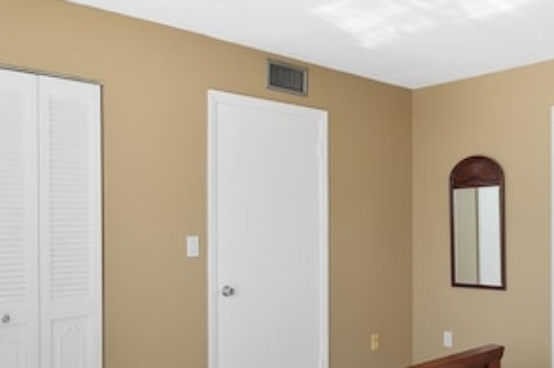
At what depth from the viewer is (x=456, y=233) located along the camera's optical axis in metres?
4.37

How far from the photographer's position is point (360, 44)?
145 inches

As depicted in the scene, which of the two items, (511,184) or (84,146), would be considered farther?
(511,184)

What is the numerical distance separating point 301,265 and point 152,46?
1.62 m

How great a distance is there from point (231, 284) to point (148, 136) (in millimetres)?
982

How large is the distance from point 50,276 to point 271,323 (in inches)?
54.2

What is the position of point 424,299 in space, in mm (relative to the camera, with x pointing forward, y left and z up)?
(4584, -1158, -902)

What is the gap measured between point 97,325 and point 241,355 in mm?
919

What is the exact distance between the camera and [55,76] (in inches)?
124

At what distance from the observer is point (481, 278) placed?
4.17 metres

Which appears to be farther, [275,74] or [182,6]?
[275,74]

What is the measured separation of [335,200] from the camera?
4.22m

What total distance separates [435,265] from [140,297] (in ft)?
7.48

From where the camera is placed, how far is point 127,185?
10.9 ft

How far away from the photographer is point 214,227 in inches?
143

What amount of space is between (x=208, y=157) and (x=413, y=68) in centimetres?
159

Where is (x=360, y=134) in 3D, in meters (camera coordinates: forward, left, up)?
(4.40, -0.62, 0.35)

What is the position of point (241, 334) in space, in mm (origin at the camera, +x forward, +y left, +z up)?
(3686, 205, -923)

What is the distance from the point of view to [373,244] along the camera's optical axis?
4.43 metres

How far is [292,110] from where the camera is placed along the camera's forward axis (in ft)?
13.2
